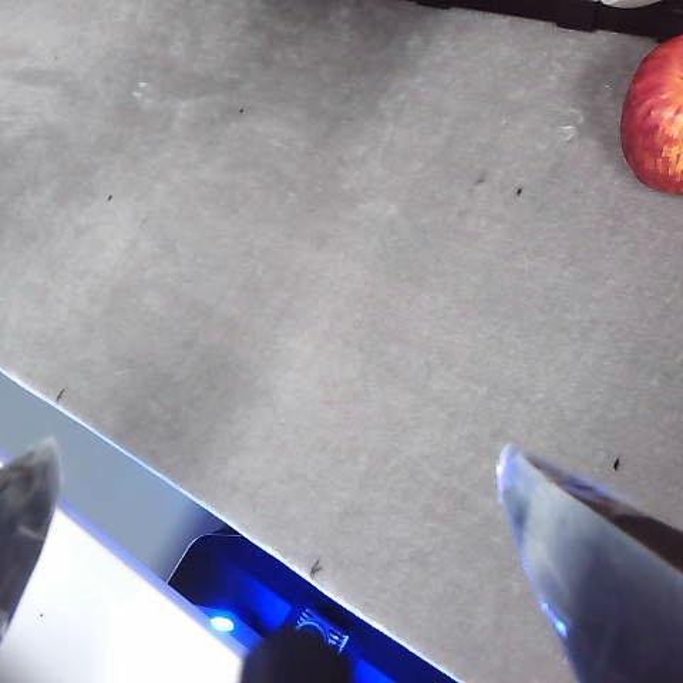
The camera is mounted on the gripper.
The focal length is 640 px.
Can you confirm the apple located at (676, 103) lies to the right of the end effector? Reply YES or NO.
YES

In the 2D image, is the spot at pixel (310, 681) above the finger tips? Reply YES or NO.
NO

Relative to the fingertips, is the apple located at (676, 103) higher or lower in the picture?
higher

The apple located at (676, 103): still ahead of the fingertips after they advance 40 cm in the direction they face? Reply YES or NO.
NO

